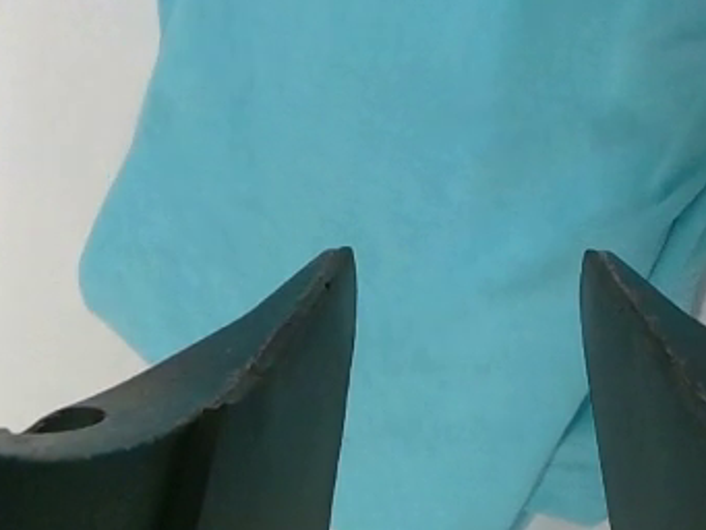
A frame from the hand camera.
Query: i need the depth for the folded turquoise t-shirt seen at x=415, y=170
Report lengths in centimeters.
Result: ~27 cm
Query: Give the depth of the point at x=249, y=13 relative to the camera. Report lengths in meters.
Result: ~0.29 m
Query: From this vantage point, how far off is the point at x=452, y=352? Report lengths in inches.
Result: ~11 in
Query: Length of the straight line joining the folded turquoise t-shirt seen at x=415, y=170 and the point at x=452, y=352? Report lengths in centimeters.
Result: ~6 cm
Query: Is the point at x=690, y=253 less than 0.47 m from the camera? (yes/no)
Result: yes
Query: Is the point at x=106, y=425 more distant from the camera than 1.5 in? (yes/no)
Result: yes
